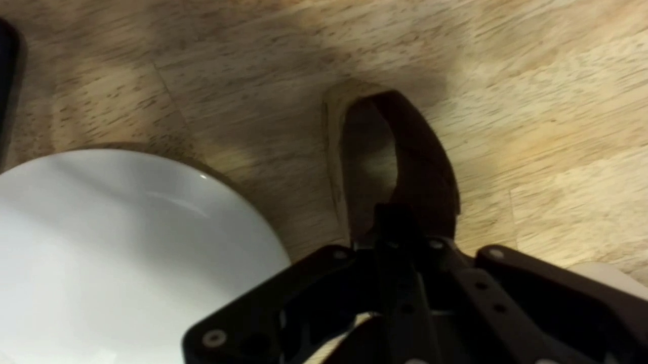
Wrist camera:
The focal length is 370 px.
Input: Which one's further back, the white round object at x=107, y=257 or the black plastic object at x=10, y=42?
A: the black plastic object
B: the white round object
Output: B
